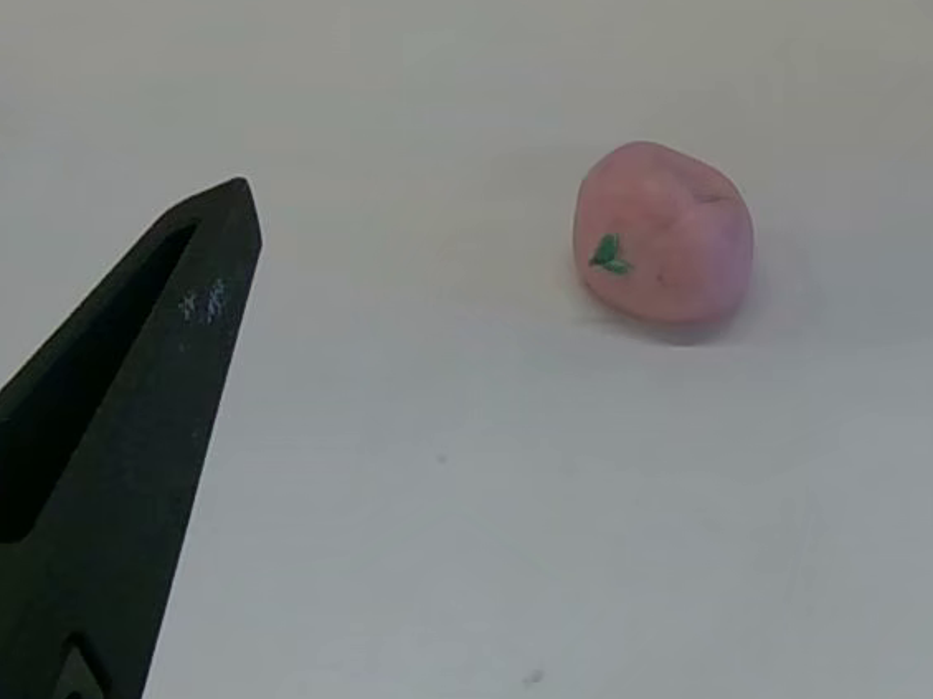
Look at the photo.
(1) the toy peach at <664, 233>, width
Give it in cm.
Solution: 5.8 cm
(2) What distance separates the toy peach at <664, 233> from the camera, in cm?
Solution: 31.5 cm
